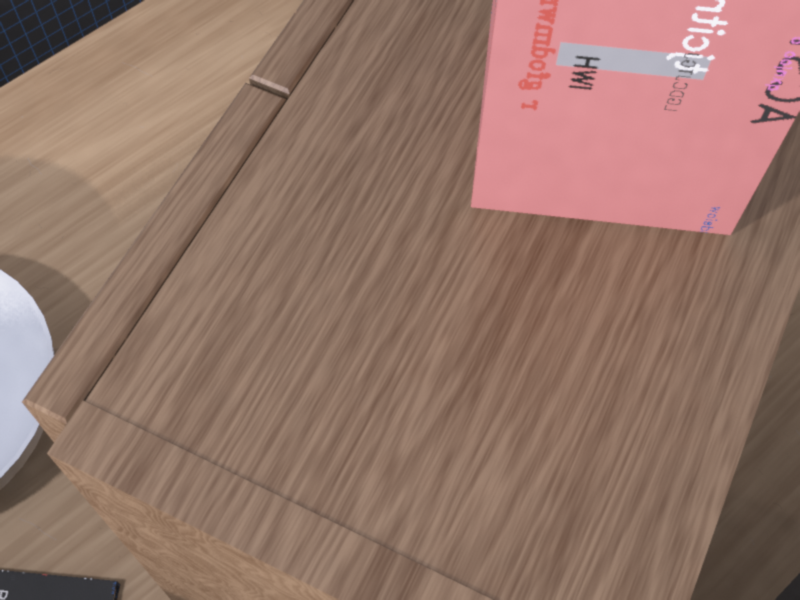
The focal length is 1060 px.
Order the spot at <14, 405> and the spot at <295, 80> by distance to the camera: which is closest?
The spot at <295, 80>

What's the distance to the spot at <10, 447> from the camera position in inches? Roughly is fine.
29 inches

Tell me how far into the scene the spot at <336, 557> sits, measured from the camera. (Unit: inches) Roughly is fine.
10 inches

Not the pixel distance, the real one: how far is the spot at <442, 342> from the spot at <295, 80> in inches? Roughly is fine.
4 inches

